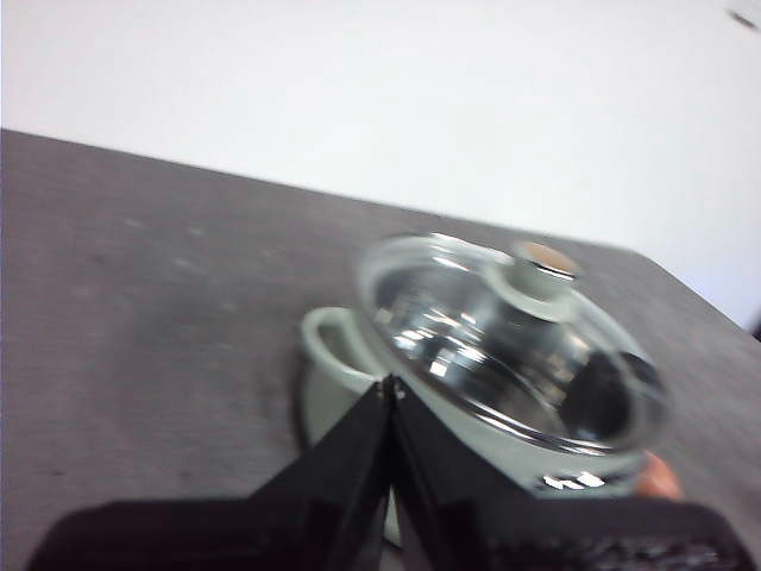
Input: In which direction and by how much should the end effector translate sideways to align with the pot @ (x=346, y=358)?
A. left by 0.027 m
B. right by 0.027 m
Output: A
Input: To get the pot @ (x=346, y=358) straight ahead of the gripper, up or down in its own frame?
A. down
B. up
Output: A
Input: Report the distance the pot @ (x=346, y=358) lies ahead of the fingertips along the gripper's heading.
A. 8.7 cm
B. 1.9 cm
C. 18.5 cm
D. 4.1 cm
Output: C
